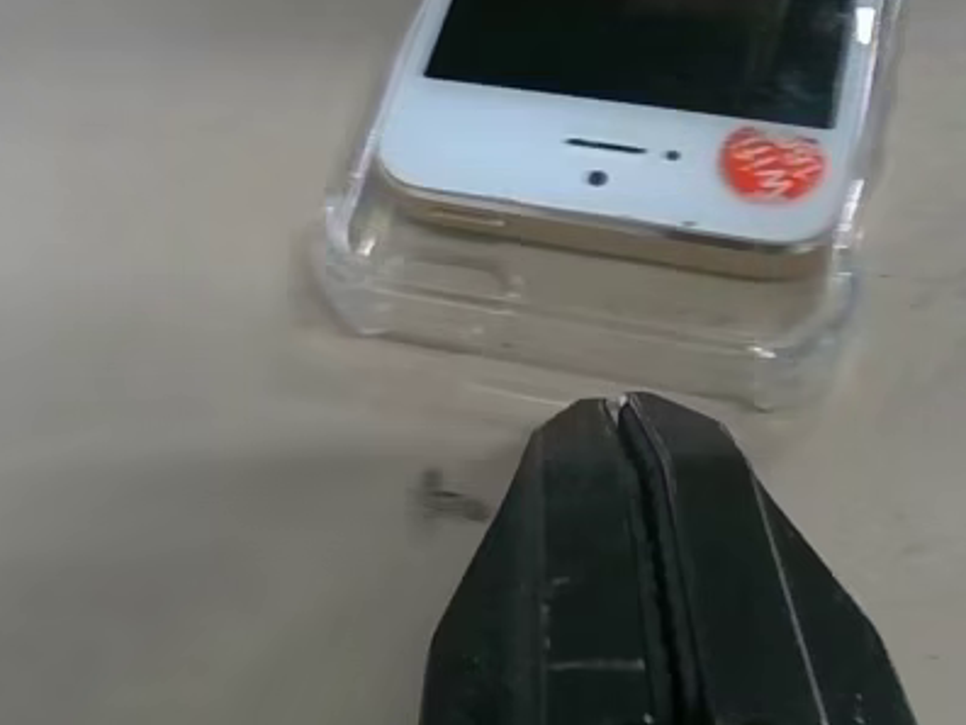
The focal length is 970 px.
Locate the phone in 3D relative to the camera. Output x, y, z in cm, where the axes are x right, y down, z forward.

(1.3, -3.7, 11.5)

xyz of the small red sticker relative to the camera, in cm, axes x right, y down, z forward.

(2.7, -2.3, 10.6)

